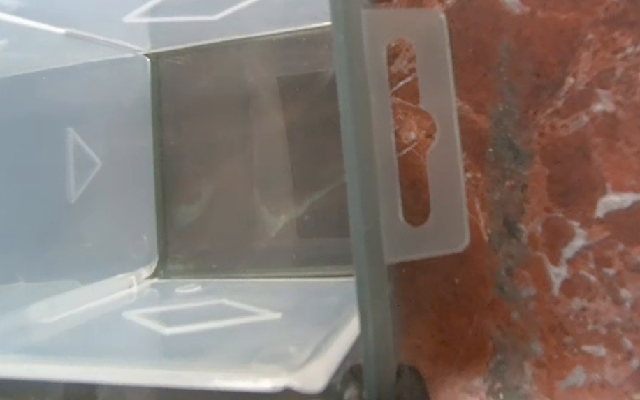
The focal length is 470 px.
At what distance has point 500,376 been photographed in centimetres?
12.3

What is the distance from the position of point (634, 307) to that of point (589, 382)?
0.02 metres

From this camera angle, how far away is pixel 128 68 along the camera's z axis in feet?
0.47

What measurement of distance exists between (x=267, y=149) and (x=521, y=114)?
0.235 feet

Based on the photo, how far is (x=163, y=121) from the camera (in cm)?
15.2

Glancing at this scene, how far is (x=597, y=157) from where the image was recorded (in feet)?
0.36

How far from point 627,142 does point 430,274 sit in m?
0.06

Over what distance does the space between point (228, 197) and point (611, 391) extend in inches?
4.37

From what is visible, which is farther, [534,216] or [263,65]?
[263,65]

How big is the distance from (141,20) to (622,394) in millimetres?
147

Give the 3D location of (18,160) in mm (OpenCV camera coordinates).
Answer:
(-69, -10, 119)

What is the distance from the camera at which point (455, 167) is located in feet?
0.40

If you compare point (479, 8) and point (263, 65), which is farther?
point (263, 65)

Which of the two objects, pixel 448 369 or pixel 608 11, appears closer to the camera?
pixel 608 11

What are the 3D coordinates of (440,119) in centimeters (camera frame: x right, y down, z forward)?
(3.2, -2.0, 12.1)

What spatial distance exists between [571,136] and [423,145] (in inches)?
1.46

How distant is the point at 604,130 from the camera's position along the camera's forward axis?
0.11 m

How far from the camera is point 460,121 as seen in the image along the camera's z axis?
0.394 feet

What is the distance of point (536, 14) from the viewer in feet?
0.36

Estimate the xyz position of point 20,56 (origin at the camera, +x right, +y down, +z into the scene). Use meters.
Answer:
(-0.070, -0.033, 0.117)

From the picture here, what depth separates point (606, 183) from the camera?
0.11 meters
